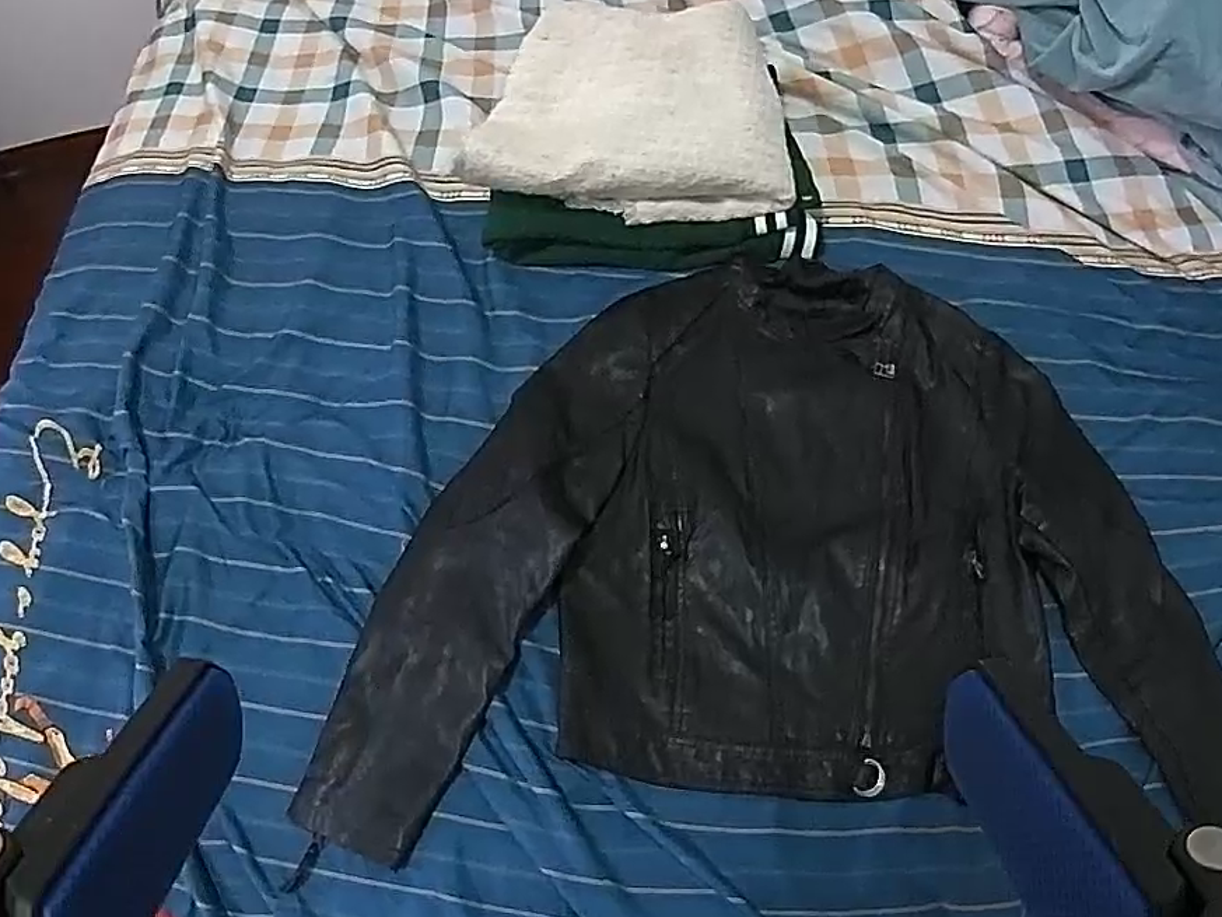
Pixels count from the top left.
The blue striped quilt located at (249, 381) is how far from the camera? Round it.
79 cm
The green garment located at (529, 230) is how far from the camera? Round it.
81 cm
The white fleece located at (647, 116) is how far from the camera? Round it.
77 cm
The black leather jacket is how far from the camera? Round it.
71 cm
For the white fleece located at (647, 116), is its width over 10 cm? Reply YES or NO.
YES
